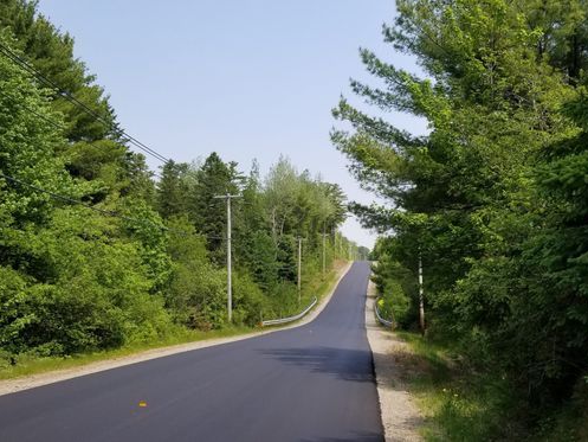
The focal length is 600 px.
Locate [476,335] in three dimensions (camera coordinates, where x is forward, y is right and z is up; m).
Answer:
(11.42, 3.49, -2.20)

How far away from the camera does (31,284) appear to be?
2042cm

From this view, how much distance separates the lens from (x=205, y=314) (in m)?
40.9

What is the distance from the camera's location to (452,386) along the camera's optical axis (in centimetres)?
1438

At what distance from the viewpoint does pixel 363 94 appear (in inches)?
745

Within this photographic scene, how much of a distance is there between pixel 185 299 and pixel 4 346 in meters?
20.6

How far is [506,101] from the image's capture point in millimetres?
14130

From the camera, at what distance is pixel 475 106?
1502cm

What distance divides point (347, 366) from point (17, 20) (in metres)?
24.4

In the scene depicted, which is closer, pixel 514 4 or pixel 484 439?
pixel 484 439

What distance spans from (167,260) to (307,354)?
18005 mm

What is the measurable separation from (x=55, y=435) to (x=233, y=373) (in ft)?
25.4

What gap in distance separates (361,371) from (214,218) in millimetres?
46673

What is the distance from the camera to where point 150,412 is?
33.7ft

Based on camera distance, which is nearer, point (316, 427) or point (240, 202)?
point (316, 427)

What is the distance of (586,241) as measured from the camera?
202 inches

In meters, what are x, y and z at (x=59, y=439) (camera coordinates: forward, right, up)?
(8.25, -3.21, -2.99)

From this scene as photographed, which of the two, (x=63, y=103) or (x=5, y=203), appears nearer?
(x=5, y=203)

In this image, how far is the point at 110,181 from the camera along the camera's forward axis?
1460 inches

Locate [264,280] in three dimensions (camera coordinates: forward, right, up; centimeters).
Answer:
(6391, -315, -631)

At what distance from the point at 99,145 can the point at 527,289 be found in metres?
33.6

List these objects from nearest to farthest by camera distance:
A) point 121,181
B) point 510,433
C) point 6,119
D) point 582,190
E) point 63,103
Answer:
1. point 582,190
2. point 510,433
3. point 6,119
4. point 63,103
5. point 121,181

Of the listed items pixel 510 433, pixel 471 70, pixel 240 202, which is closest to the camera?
pixel 510 433
